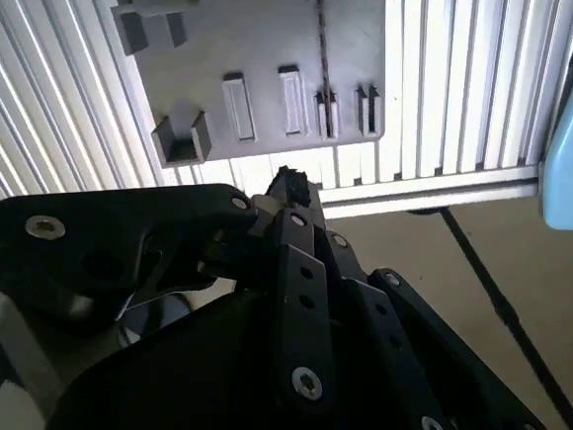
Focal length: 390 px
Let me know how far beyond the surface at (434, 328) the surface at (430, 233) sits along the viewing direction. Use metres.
1.3 metres.

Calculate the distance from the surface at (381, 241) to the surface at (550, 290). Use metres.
0.6 metres.

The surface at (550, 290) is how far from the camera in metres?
1.4 metres.

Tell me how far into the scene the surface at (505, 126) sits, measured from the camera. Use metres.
0.4 metres.

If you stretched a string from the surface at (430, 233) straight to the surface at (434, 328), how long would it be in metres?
1.4 metres.

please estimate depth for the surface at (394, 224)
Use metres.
1.3 metres.

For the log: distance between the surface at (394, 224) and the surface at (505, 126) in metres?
1.0 metres.

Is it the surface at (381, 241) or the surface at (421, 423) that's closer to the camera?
The surface at (421, 423).

